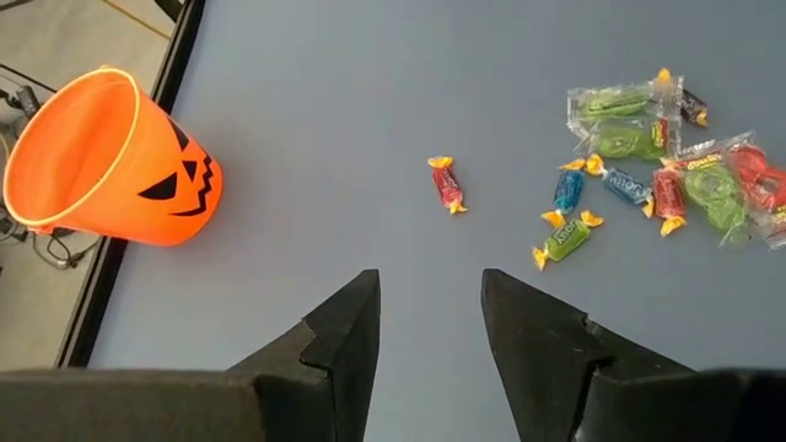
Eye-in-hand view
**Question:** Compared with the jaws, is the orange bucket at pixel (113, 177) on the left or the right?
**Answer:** Left

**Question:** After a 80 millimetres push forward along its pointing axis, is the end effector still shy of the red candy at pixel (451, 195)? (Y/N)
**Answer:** Y

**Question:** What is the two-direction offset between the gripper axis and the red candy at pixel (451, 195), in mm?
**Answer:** 33 millimetres right / 30 millimetres down

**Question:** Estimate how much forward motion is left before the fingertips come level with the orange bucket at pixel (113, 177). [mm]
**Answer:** 196 millimetres

